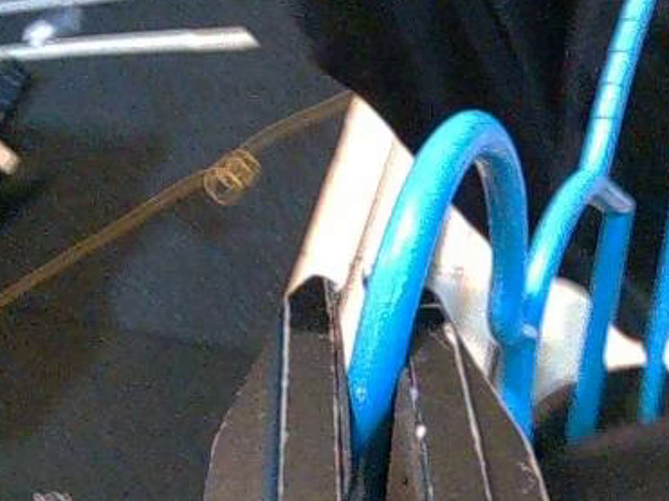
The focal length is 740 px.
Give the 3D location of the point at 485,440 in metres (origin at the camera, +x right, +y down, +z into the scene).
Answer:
(0.015, 0.019, 0.075)

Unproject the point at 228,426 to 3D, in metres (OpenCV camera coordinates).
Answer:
(-0.011, 0.018, 0.077)

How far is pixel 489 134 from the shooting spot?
3.95 inches

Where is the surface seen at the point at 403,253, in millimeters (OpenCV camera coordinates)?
(7, 0, 82)

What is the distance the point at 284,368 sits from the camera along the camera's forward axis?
0.269 ft

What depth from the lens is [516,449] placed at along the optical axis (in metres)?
0.075

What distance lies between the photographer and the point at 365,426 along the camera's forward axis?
8.1 cm

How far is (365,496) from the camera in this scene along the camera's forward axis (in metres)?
0.081

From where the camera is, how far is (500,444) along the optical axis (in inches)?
2.96

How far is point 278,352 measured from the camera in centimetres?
8.5

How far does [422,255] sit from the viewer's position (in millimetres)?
82

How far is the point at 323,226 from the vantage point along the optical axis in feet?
3.779
